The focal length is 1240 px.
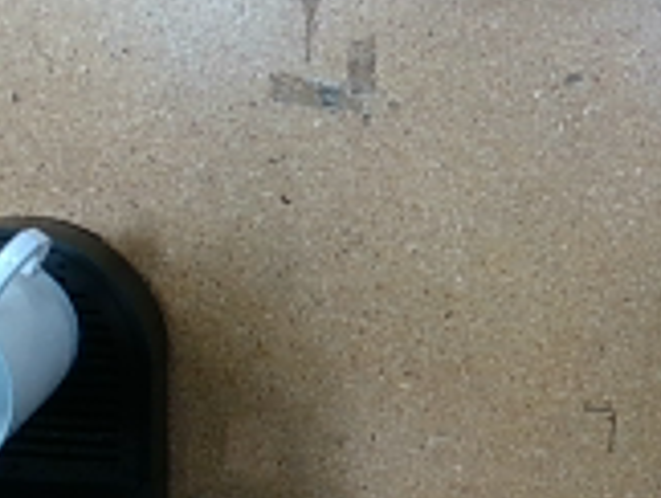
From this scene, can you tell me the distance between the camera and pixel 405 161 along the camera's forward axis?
21.08 inches

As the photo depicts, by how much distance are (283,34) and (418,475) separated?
20.4 centimetres

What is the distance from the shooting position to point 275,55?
53.4 centimetres

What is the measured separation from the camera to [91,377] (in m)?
0.541

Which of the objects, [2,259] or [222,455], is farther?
[222,455]

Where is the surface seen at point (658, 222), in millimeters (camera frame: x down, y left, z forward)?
(-12, -141, 526)

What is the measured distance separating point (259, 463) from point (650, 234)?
0.204 metres

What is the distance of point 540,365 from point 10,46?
0.263m

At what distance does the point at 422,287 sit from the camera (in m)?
0.545

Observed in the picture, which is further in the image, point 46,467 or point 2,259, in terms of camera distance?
point 46,467

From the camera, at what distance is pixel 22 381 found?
0.476m

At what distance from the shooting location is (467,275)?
1.777 ft

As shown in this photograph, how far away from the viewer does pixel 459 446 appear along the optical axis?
21.95 inches

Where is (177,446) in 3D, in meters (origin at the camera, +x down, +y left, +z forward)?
(0.090, 0.069, 0.575)

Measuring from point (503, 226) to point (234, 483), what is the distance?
0.560ft

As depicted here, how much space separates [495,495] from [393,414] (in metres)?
0.060

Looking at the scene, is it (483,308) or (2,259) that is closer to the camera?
(2,259)

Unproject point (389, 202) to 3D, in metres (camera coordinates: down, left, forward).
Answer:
(-0.020, -0.025, 0.540)

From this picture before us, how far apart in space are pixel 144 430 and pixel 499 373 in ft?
0.508

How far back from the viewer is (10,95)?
0.552 meters

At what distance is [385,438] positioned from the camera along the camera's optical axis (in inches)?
22.10
